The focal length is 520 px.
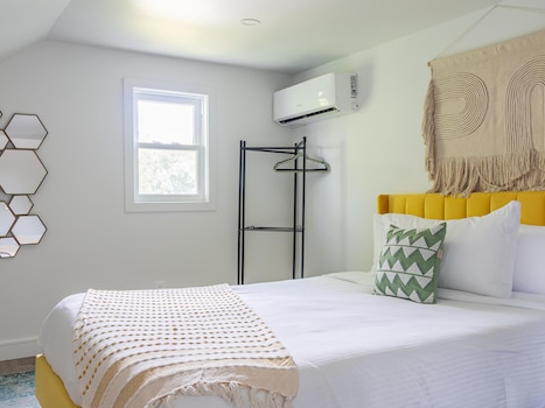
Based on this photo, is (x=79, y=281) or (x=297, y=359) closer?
(x=297, y=359)

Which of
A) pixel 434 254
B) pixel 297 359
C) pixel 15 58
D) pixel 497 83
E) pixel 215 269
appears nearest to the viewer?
pixel 297 359

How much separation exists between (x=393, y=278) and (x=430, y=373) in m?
0.96

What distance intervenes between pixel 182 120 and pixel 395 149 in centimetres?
186

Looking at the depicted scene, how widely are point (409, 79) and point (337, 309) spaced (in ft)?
6.61

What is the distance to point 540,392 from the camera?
191cm

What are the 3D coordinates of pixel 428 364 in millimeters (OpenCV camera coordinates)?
(521, 535, 1703)

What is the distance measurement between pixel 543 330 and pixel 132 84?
3.39 m

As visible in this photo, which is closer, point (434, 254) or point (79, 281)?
point (434, 254)

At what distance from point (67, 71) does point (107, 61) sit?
1.05 feet

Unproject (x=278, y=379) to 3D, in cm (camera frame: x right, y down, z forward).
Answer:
(2, 49, 145)

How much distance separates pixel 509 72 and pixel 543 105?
0.30 m

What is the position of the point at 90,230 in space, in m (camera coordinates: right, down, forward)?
(-1.40, 0.20, 4.02)

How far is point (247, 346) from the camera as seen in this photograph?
5.58 ft

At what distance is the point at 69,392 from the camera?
1.94 meters

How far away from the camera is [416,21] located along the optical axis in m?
3.40

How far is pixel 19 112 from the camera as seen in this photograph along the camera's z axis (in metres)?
3.77

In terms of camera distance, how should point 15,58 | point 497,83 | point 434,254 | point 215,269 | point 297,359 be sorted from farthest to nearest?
1. point 215,269
2. point 15,58
3. point 497,83
4. point 434,254
5. point 297,359

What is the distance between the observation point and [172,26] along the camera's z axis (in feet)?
11.5

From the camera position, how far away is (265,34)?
3681 millimetres

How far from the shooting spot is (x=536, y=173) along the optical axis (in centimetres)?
279

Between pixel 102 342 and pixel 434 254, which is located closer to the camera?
pixel 102 342

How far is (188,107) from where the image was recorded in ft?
14.9
